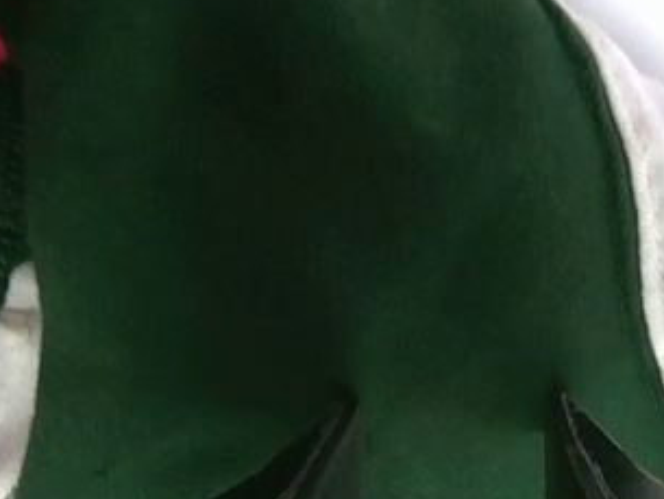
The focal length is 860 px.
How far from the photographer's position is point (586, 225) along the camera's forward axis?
0.13m

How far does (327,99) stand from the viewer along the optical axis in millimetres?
122

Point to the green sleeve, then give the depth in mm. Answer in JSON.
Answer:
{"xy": [275, 160], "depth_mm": 126}

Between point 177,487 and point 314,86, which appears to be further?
point 177,487

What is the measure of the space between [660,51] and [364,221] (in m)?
0.06

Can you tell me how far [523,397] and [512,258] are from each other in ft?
0.09

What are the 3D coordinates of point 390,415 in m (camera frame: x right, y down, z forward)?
(0.010, 0.029, 0.146)

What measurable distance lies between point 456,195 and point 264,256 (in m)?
0.03

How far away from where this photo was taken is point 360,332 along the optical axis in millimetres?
139

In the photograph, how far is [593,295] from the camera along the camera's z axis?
0.453 feet

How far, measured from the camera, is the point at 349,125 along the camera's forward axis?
0.12 metres

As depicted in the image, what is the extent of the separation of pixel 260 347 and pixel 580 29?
0.229 feet

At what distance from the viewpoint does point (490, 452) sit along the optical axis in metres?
0.15

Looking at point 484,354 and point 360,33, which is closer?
point 360,33

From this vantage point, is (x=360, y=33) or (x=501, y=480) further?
(x=501, y=480)

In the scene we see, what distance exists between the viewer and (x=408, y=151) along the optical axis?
0.12m

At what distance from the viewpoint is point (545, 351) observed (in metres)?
0.14

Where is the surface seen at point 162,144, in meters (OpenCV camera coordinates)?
(-0.023, -0.014, 0.124)
